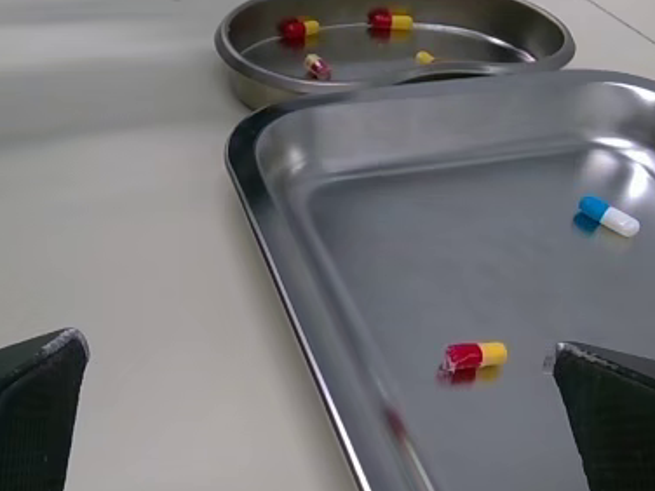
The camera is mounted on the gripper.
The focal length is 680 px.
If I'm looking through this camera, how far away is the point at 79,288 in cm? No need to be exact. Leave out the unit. 23
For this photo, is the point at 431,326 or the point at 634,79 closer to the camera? point at 431,326
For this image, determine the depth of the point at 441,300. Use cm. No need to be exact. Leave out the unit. 24
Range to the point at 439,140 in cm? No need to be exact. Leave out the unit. 30
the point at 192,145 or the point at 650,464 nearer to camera point at 650,464
